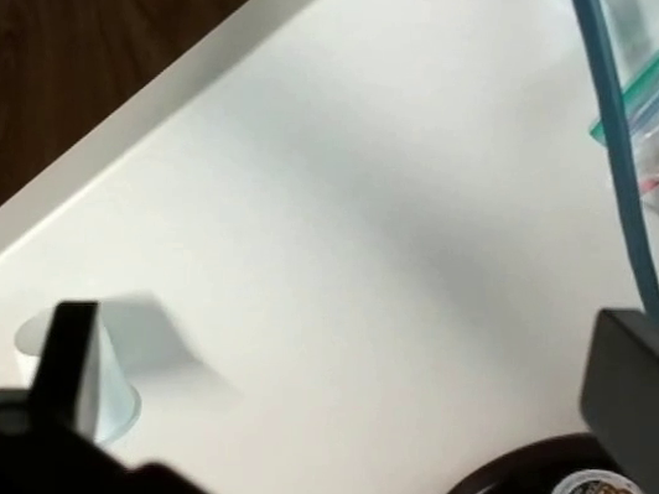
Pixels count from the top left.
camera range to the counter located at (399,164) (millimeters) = 375
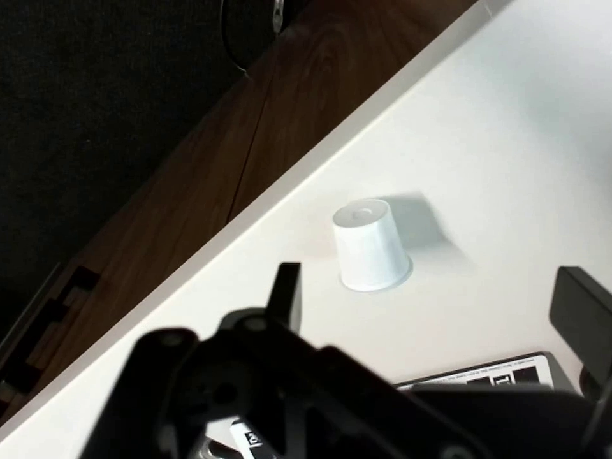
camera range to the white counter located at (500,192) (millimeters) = 300
